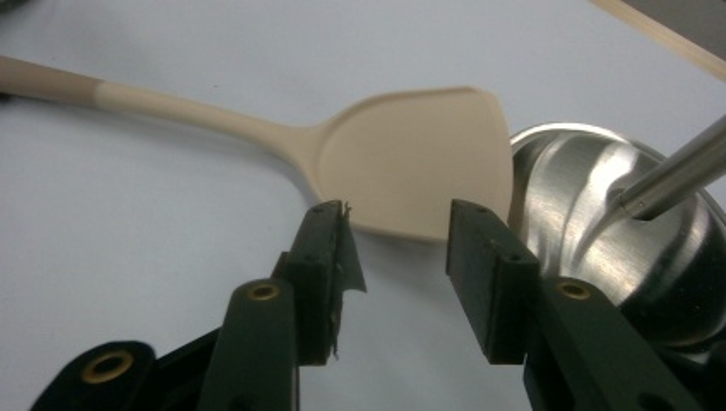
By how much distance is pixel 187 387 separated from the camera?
6.2cm

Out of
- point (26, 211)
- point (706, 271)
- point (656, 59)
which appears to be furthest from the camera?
point (656, 59)

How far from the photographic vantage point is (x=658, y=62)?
29.9cm

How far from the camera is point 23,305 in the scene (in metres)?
0.14

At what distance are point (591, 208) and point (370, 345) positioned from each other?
142mm

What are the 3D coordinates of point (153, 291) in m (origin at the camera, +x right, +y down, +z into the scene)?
(-0.087, 0.035, 0.154)

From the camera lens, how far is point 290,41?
24.5 centimetres

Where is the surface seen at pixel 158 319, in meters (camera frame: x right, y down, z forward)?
(-0.082, 0.045, 0.148)

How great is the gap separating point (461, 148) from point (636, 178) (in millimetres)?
120

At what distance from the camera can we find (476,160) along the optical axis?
0.572ft

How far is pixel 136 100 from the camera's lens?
7.51 inches

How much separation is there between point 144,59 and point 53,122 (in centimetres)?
6.1

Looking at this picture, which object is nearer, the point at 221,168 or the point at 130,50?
the point at 221,168

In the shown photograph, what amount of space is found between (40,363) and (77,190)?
75 millimetres

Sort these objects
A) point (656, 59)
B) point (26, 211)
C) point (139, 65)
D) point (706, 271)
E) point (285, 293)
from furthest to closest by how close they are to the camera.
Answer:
point (656, 59)
point (139, 65)
point (706, 271)
point (26, 211)
point (285, 293)

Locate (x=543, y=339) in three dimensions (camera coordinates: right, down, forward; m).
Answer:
(0.033, 0.024, 0.067)

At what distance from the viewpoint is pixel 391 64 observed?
0.25 m

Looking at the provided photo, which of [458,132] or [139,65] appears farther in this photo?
[139,65]

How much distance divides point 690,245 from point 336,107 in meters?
0.20

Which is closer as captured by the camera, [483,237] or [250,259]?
[483,237]

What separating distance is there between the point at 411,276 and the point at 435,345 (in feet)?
0.10

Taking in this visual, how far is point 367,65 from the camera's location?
9.60 inches

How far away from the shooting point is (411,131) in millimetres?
189
